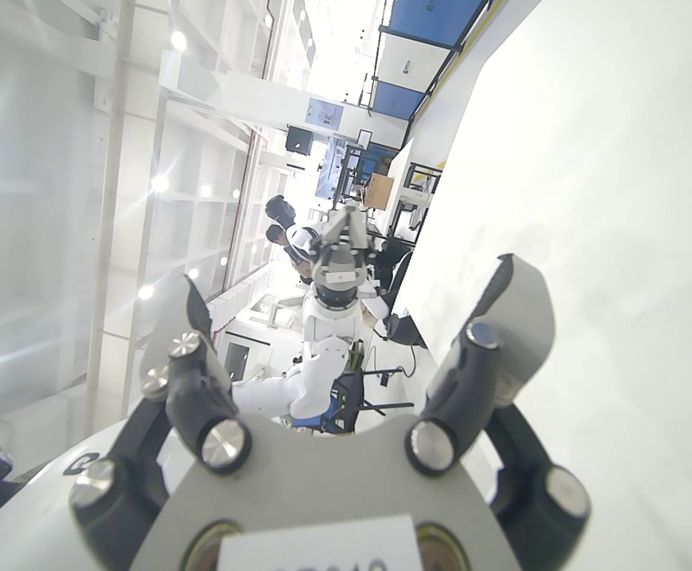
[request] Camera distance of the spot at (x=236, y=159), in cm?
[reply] Estimated at 477.7 cm.
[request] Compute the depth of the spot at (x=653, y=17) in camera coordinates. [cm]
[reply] 20.0 cm from the camera.
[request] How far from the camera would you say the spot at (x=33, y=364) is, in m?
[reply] 2.813 m.
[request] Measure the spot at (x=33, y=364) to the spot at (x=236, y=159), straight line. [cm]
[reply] Roughly 398.8 cm.
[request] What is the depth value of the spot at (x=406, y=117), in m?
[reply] 4.167 m.
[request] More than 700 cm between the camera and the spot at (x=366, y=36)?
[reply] No.
